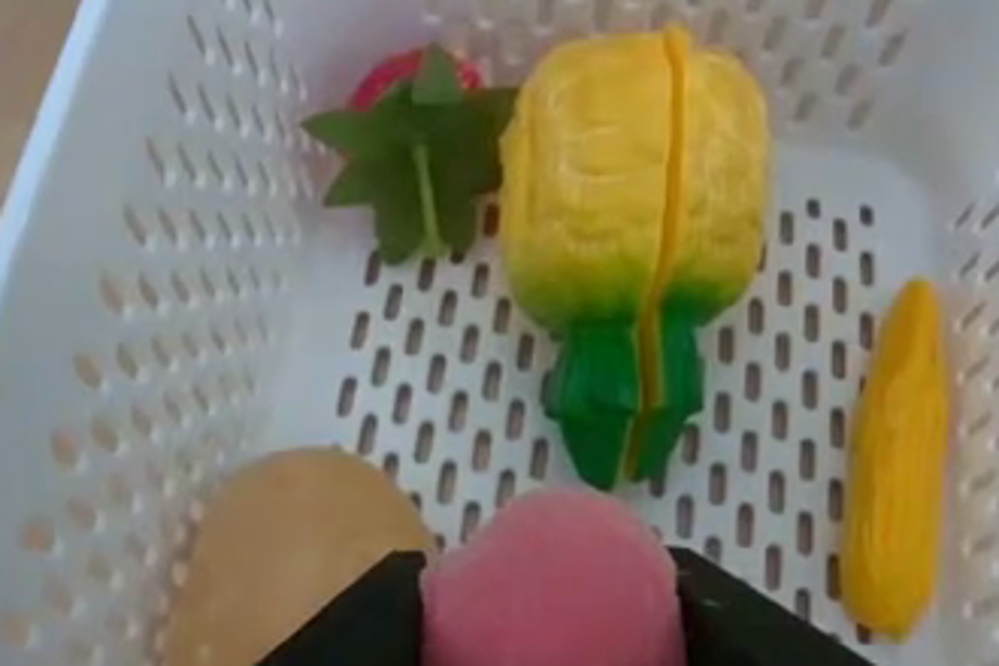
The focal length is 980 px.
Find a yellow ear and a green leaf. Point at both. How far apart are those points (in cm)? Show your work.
Yellow ear: pixel (897, 458), depth ≈ 17.2 cm
Green leaf: pixel (401, 125), depth ≈ 17.8 cm
Difference in the image plane ≈ 10.6 cm
Depth difference = 17.8 - 17.2 = 0.6 cm
Distance = √(difference in the image plane² + depth difference²) = √(10.6² + 0.6²) = 10.6 cm
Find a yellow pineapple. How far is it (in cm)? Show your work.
Position in the image: (634, 174)
Edges: (635, 34), (635, 482)
Size in pixels = 482 - 34 = 448 px
Real size ≈ 7.5 cm
Distance = focal length × real size / size in pixels = 980 × 7.5 / 448 = 16.4 cm
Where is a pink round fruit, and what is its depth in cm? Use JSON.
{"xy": [552, 664], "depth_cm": 8.5}
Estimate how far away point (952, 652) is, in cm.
16.8
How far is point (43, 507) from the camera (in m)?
0.111
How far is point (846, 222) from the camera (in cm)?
19.9
